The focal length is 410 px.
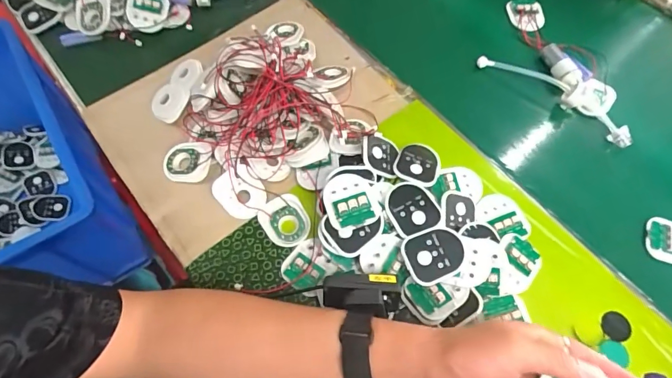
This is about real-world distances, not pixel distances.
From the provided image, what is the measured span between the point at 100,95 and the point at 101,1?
0.138 meters

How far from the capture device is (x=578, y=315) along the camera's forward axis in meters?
0.404

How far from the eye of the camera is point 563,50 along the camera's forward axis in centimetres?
56.8

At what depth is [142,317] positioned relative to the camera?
34.4cm

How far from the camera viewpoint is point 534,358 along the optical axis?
0.278 meters

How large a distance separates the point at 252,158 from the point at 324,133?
0.093 metres

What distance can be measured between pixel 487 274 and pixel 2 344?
388 mm

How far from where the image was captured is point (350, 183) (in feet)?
1.337

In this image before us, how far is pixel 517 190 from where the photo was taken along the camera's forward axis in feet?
1.571

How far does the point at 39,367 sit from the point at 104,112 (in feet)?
1.105

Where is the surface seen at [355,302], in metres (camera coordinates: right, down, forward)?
(0.017, 0.098, 0.350)

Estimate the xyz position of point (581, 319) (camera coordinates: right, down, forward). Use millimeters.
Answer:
(244, 130, 403)

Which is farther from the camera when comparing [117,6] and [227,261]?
[117,6]

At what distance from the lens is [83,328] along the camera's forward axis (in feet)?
0.996

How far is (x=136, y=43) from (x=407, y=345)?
53.9 cm

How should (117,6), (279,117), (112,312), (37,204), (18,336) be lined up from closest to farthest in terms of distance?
(18,336)
(112,312)
(279,117)
(117,6)
(37,204)

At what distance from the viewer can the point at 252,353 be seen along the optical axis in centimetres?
34.4

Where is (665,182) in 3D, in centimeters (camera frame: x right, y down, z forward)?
(78.3, -1.6, 96.2)

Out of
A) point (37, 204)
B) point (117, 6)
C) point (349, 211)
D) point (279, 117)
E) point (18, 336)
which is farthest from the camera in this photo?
point (37, 204)

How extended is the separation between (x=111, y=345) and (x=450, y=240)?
0.310 metres

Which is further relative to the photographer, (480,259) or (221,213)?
(221,213)

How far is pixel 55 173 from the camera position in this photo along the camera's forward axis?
816 mm

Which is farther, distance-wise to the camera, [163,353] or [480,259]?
[480,259]
